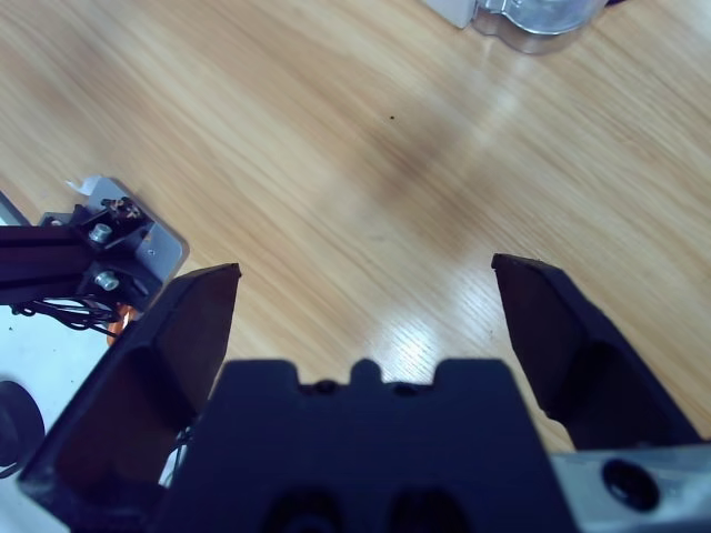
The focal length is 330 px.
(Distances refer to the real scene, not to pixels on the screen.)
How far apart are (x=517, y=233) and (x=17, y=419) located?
556mm

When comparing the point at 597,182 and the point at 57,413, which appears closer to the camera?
the point at 597,182

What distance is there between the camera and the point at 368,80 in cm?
25.2

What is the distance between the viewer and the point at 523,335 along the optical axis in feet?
0.327

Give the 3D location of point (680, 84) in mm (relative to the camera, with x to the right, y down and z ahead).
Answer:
(211, -132, 211)

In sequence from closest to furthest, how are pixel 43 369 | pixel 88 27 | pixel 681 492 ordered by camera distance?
pixel 681 492, pixel 88 27, pixel 43 369

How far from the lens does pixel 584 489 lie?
43 millimetres

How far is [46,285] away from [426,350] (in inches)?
11.67

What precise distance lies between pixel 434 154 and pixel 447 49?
0.243 feet

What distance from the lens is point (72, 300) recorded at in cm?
27.1

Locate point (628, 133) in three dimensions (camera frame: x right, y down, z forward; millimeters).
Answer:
(180, -101, 222)

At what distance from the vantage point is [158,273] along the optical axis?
30.2cm

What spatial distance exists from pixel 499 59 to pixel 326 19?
13.5 cm

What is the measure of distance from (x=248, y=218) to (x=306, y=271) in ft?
0.228

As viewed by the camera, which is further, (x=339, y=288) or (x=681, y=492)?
(x=339, y=288)

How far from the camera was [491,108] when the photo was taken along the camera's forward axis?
237mm

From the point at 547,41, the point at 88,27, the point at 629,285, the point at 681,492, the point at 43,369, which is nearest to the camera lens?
the point at 681,492

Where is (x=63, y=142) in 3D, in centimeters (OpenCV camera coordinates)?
(-29.8, -13.8, 31.8)

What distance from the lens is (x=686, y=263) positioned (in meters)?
0.224

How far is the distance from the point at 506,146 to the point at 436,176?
53 millimetres

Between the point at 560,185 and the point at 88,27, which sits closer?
the point at 560,185

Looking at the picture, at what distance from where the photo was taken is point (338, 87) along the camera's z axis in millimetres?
258

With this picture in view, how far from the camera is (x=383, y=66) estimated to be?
0.816 feet
